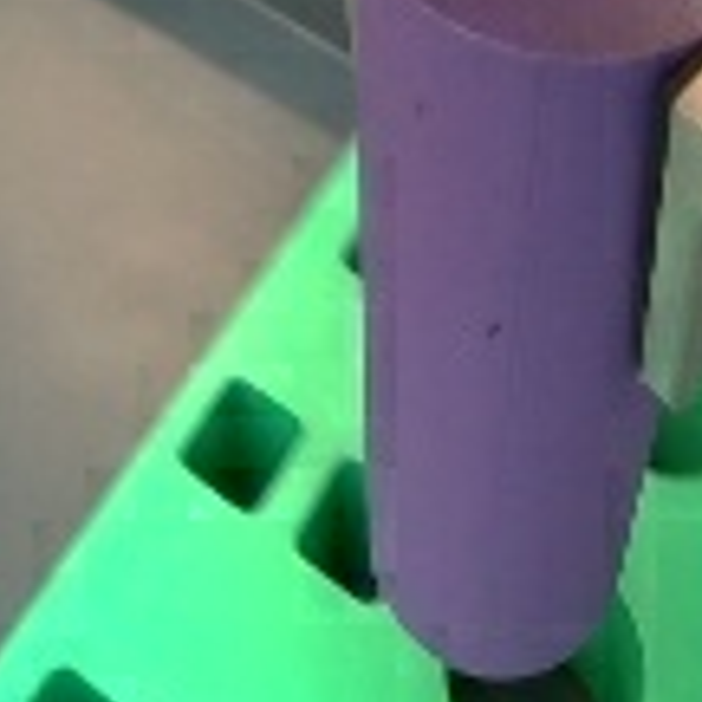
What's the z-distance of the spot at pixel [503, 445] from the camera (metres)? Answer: 0.141 metres
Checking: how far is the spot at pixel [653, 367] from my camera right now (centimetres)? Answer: 12.8 centimetres
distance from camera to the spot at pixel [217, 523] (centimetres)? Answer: 28.3 centimetres
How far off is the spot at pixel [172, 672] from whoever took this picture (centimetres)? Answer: 26.3 centimetres
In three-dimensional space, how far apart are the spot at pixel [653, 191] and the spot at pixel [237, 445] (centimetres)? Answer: 21.6 centimetres
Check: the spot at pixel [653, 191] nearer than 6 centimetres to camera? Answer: no
